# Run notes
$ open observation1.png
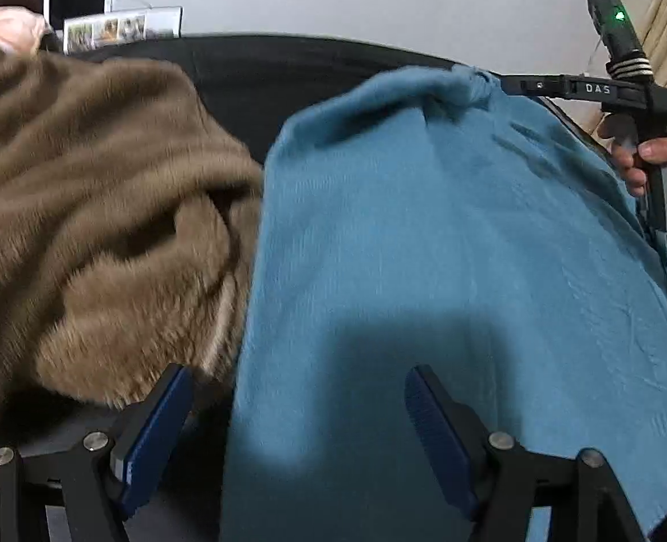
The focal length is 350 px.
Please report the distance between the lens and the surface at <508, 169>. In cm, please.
24.6 centimetres.

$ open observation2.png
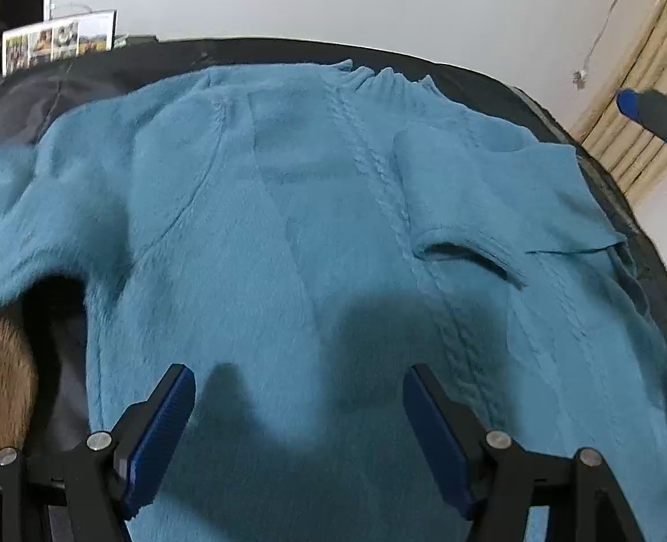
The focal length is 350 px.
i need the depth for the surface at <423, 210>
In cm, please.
21.3 centimetres.

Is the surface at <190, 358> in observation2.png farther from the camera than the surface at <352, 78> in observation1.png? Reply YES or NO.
NO.

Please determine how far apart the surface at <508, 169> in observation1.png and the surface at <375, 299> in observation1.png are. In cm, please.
17.9 centimetres.

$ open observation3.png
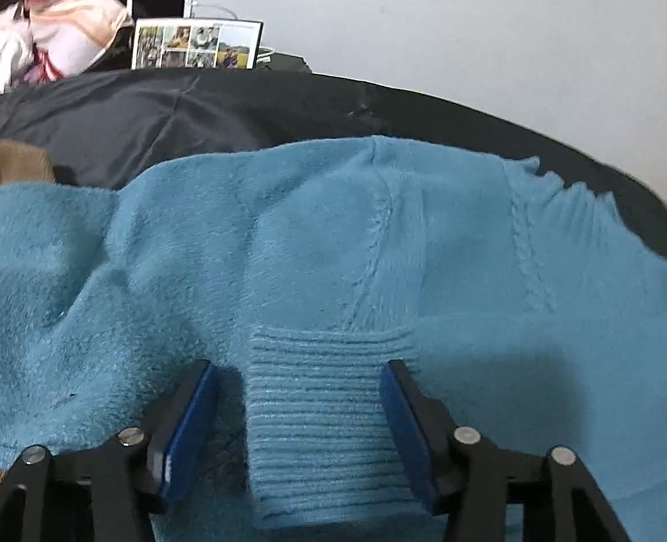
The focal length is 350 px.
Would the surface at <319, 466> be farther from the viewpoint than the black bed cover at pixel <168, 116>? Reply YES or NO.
NO.

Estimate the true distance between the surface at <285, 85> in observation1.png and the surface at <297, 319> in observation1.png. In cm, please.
22.9 centimetres.

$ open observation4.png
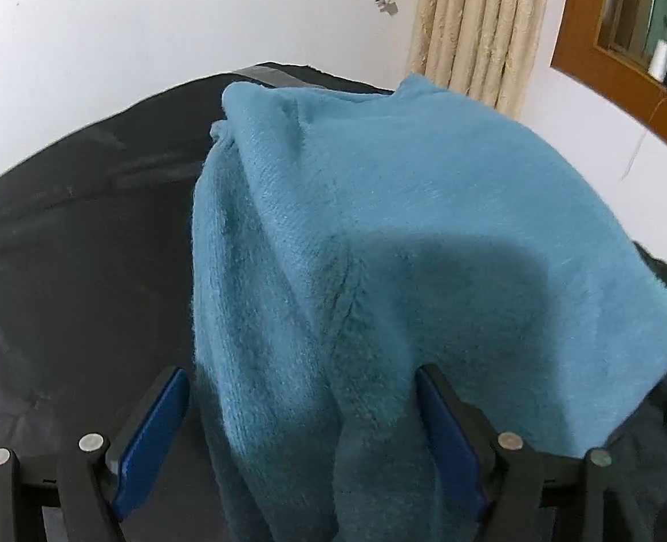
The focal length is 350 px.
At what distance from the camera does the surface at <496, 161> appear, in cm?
18.9 centimetres.

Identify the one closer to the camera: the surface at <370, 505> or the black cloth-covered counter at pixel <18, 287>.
The surface at <370, 505>.

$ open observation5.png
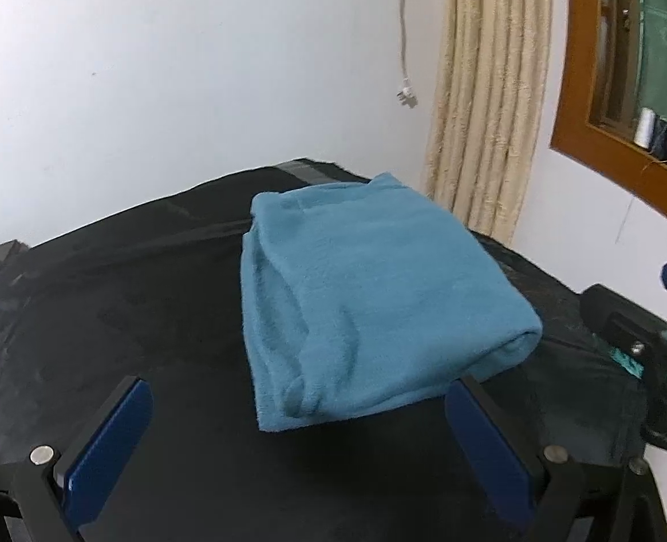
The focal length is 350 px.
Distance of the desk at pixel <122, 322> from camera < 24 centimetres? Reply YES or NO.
NO.

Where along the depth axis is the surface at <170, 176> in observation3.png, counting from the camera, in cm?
14.4 centimetres.

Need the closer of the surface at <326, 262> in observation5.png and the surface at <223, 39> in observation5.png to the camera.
The surface at <326, 262> in observation5.png.

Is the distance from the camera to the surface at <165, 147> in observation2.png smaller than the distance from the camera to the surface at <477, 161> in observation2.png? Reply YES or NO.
YES.

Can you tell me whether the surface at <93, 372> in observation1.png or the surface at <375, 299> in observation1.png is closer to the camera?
The surface at <93, 372> in observation1.png.

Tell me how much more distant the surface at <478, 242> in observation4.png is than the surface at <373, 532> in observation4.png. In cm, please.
7.2 centimetres.

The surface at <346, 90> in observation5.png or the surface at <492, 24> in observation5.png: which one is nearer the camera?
The surface at <492, 24> in observation5.png.

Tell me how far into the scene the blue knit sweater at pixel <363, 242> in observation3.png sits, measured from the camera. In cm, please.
15.7 centimetres.

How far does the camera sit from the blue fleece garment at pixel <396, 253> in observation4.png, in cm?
14.1 centimetres.

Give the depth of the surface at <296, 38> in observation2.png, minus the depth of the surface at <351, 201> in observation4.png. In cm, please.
61.7 centimetres.

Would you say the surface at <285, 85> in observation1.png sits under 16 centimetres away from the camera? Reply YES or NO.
NO.

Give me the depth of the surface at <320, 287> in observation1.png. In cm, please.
15.0 centimetres.

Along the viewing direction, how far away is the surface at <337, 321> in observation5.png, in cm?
26.8 centimetres.

